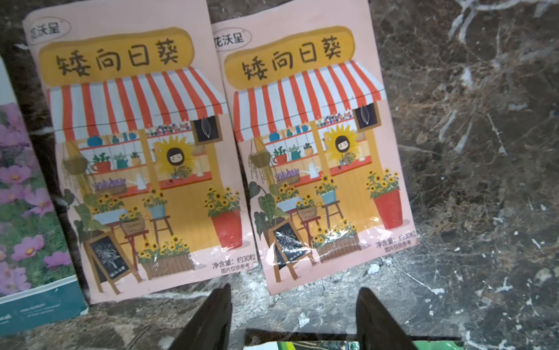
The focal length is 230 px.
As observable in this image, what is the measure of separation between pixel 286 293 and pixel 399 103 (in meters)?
0.152

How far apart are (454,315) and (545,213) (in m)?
0.105

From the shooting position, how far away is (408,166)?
162mm

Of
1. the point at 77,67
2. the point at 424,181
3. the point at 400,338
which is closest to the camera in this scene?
the point at 400,338

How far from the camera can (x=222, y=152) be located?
153 millimetres

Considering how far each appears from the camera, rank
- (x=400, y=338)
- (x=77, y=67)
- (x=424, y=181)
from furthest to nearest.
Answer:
(x=424, y=181), (x=77, y=67), (x=400, y=338)

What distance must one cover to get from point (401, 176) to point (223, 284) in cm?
14.5

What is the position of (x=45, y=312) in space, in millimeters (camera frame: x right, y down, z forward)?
(-149, 82, 152)

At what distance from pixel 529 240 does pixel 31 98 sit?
1.198 ft

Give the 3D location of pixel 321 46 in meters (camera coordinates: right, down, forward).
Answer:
(0.029, -0.081, 0.151)

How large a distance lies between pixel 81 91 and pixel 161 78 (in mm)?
46

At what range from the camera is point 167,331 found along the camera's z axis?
16.3 cm

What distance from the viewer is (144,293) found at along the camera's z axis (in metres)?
0.158

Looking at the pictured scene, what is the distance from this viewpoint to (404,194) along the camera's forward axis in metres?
0.160

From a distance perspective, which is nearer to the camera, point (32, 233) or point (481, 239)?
point (32, 233)

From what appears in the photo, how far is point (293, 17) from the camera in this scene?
5.84 inches

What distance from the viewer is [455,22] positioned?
0.155 m

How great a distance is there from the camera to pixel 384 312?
77 millimetres

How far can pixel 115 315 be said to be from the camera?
16.1 centimetres

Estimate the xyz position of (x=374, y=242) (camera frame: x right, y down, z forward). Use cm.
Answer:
(6.9, 4.5, 16.1)

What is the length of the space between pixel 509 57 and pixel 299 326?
9.54 inches

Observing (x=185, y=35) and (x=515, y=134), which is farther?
(x=515, y=134)

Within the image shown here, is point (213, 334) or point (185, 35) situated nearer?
point (213, 334)
